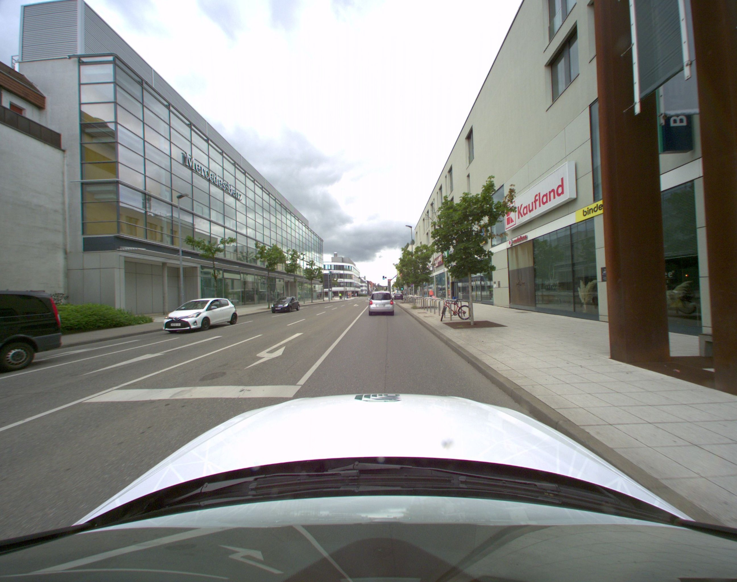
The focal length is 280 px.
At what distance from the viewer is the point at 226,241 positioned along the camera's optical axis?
21439mm

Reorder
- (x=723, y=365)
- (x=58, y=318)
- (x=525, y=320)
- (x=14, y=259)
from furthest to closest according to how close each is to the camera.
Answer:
(x=14, y=259) → (x=525, y=320) → (x=58, y=318) → (x=723, y=365)

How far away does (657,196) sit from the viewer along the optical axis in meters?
4.99

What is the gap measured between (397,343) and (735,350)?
610 centimetres

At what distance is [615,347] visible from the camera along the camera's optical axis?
5.15 meters

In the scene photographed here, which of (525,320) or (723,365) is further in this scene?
(525,320)

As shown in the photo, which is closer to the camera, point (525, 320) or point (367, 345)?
point (367, 345)

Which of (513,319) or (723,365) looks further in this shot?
(513,319)

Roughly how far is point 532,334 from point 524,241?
9179mm

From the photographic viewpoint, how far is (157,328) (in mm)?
14493

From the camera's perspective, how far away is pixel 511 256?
1723 cm

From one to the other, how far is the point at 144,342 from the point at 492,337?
12.3m

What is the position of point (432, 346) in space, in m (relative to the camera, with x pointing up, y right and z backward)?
(-1.57, 1.63, -7.69)

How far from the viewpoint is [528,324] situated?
10450 millimetres

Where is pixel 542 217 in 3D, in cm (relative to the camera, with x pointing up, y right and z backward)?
(353, 841, -1373)

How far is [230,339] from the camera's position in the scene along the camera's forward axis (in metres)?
10.00

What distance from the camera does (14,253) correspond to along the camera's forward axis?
14896 millimetres

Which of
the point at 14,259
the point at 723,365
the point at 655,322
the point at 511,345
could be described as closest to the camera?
the point at 723,365

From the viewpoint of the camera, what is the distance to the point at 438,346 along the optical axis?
773 centimetres

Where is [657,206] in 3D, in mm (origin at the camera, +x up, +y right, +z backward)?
(1490, 5144, -4995)

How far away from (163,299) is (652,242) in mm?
27036

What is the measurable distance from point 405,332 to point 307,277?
135 ft

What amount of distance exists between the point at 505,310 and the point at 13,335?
19160 mm
